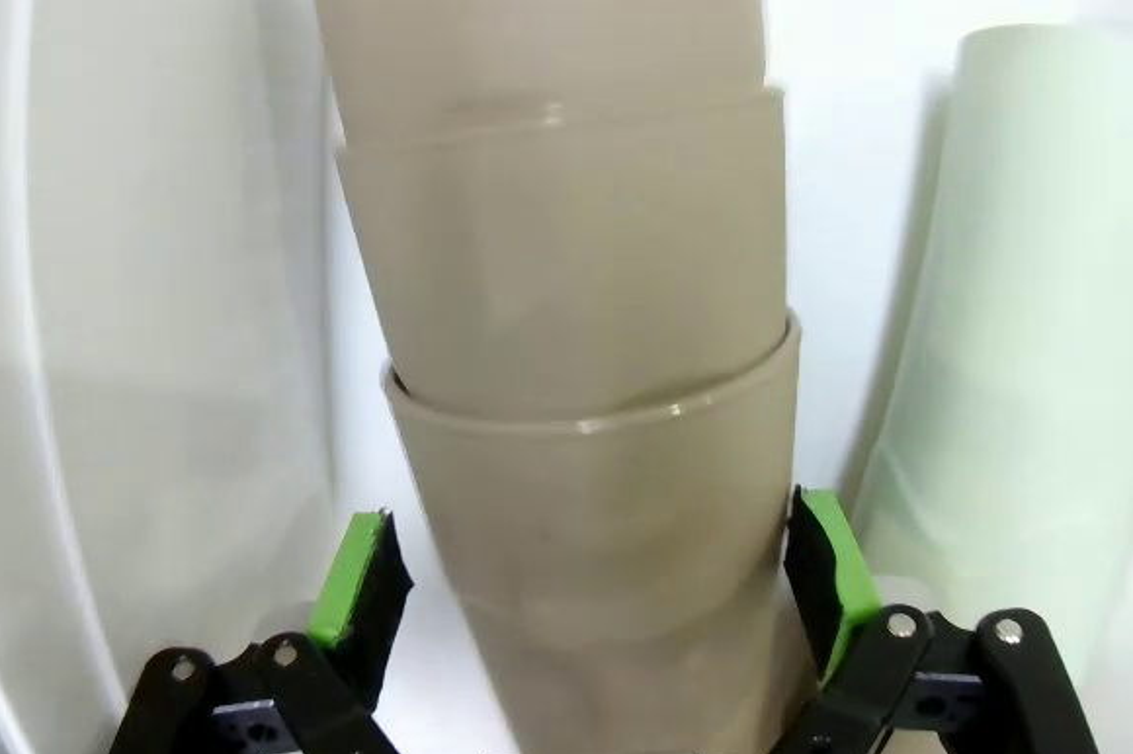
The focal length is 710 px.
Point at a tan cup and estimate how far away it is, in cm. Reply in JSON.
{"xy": [573, 270], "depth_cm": 9.6}
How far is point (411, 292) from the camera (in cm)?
10.7
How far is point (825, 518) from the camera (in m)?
0.12
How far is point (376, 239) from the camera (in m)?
0.11
